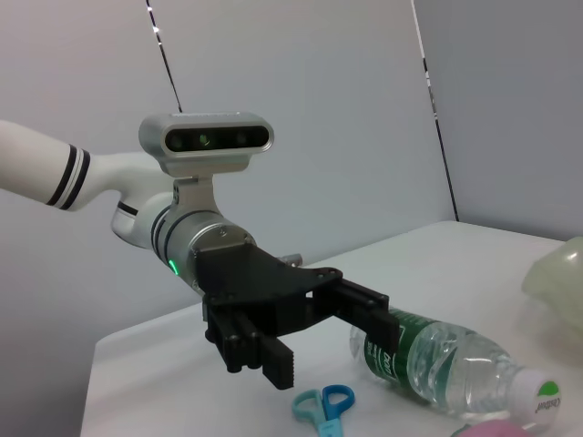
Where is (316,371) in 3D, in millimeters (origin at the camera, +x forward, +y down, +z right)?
(531, 146, 18)

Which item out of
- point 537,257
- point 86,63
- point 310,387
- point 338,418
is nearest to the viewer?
point 338,418

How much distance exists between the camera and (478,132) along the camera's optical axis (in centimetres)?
83.7

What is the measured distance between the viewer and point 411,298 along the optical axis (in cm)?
65.4

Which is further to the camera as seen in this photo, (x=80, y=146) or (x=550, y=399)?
(x=80, y=146)

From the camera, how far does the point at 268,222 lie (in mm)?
895

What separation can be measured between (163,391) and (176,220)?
254 millimetres

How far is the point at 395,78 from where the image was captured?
90.8 cm

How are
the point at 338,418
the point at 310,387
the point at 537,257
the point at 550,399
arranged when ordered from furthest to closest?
the point at 537,257
the point at 310,387
the point at 338,418
the point at 550,399

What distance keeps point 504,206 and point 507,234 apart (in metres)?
0.057

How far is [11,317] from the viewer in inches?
31.95

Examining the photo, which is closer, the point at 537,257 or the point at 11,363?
the point at 537,257

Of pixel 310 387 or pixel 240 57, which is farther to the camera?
pixel 240 57

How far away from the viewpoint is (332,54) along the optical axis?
0.876m

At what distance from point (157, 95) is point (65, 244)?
0.259 m

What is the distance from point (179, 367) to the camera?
0.630 m

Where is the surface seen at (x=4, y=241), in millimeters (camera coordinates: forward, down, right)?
(795, 31, -418)

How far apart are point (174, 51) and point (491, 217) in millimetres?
549

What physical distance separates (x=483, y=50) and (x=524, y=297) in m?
0.368

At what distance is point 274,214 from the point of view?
89.6 centimetres

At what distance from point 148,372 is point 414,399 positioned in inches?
12.97

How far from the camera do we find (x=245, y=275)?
33.5 cm

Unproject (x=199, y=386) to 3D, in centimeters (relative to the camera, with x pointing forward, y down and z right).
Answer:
(56.5, 17.0, -9.9)
